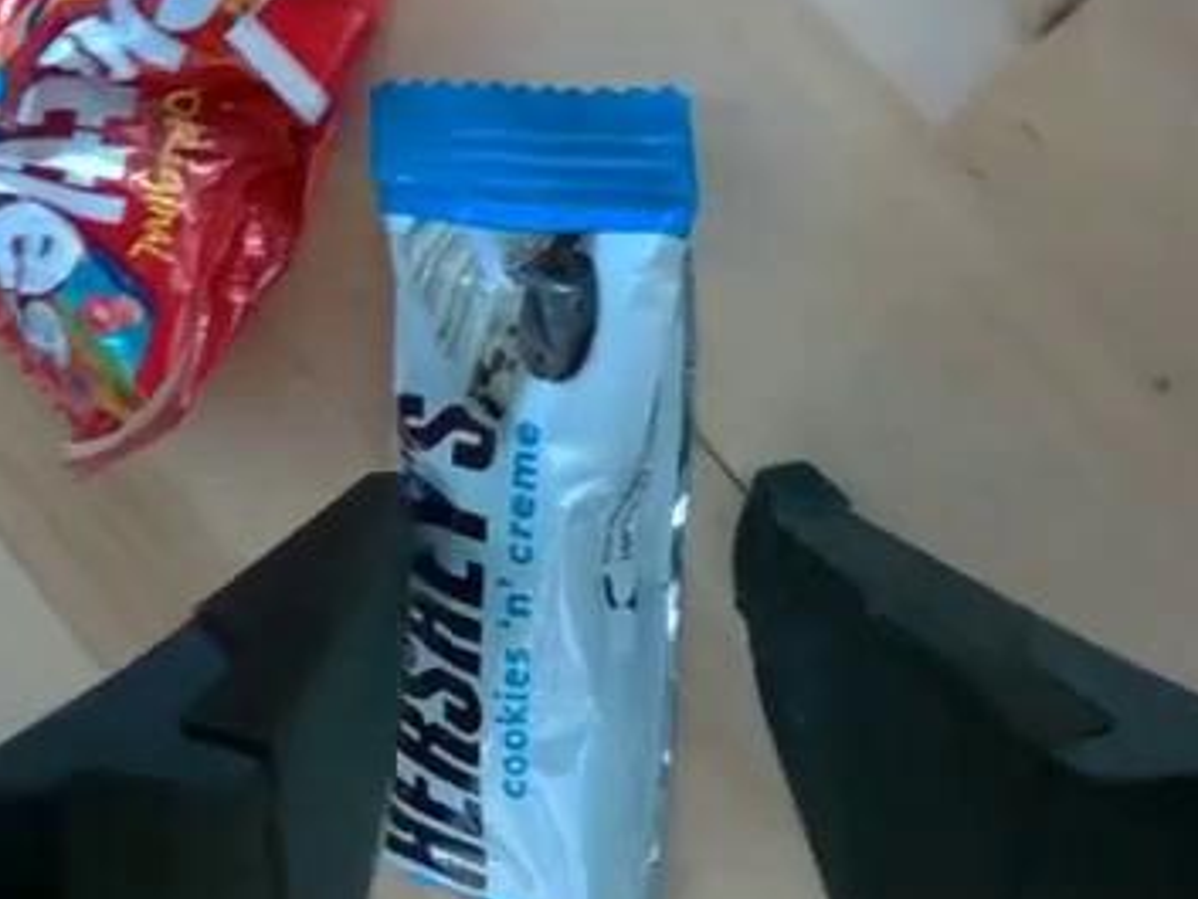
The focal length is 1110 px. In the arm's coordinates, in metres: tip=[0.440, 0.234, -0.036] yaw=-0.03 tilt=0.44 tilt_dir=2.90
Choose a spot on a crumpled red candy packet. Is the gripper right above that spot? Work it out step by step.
Crumpled red candy packet: at (130, 86)
Where the gripper would land: (605, 534)
Offset right in the image ≈ -0.038 m
Offset up in the image ≈ 0.043 m
Image right, in the arm's axes = (cos(yaw), sin(yaw)) = (cos(-0.03), sin(-0.03)) = (1.000, -0.030)
Image up, in the arm's axes = (-sin(yaw), cos(yaw)) = (0.030, 1.000)
Move = offset right × image right + offset up × image up = -0.038 × (1.000, -0.030) + 0.043 × (0.030, 1.000) = (-0.037, 0.044) m
Goal = tip + move = (0.440, 0.234) + (-0.037, 0.044) = (0.403, 0.278) m
Distance to move = √((-0.037)² + 0.044²) = 0.057 m
Lined up (within 0.02 m)? 0.057 ≥ 0.02, so no
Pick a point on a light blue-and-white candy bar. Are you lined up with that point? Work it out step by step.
Light blue-and-white candy bar: at (524, 391)
Where the gripper would land: (605, 534)
Offset right in the image ≈ -0.004 m
Offset up in the image ≈ 0.018 m
Image right, in the arm's axes = (cos(yaw), sin(yaw)) = (cos(-0.03), sin(-0.03)) = (1.000, -0.030)
Image up, in the arm's axes = (-sin(yaw), cos(yaw)) = (0.030, 1.000)
Move = offset right × image right + offset up × image up = -0.004 × (1.000, -0.030) + 0.018 × (0.030, 1.000) = (-0.003, 0.018) m
Goal = tip + move = (0.440, 0.234) + (-0.003, 0.018) = (0.437, 0.252) m
Distance to move = √((-0.003)² + 0.018²) = 0.018 m
Lined up (within 0.02 m)? 0.018 < 0.02, so yes
